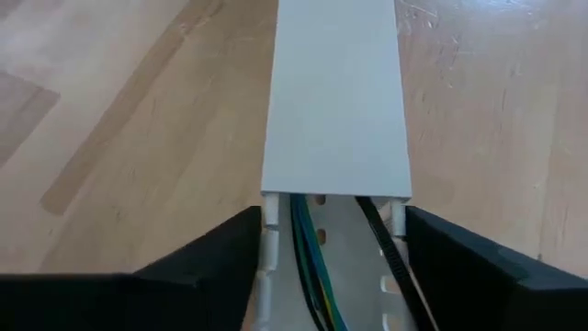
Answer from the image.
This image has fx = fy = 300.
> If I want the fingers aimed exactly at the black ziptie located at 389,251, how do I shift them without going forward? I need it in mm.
19 millimeters right; 1 millimeter down
